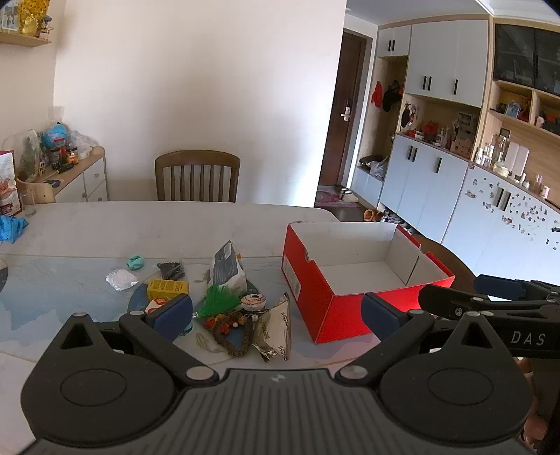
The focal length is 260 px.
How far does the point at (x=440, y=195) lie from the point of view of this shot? approximately 193.1 centimetres
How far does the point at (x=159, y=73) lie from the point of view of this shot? approximately 105.9 centimetres
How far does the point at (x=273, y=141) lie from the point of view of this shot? approximately 141.9 centimetres
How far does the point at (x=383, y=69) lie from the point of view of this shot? approximately 257.9 centimetres
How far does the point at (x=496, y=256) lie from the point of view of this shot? approximately 140.0 centimetres
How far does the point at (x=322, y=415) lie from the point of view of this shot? approximately 4.4 centimetres
